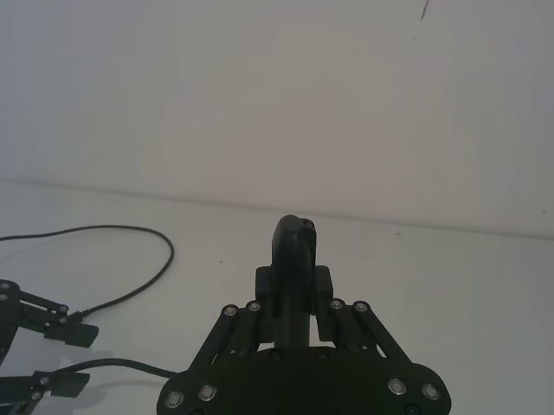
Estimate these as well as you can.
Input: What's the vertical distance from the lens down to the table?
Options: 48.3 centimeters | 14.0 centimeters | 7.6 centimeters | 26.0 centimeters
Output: 26.0 centimeters
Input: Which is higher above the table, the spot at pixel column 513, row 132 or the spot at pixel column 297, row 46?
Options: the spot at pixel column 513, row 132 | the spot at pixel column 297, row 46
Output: the spot at pixel column 297, row 46
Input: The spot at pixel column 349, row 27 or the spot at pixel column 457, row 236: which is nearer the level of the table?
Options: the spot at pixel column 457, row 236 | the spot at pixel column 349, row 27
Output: the spot at pixel column 457, row 236
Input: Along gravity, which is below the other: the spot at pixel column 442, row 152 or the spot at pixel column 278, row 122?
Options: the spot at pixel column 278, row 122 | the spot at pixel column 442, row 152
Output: the spot at pixel column 442, row 152
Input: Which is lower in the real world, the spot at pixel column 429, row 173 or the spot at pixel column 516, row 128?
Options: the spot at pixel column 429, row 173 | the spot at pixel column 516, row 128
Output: the spot at pixel column 429, row 173
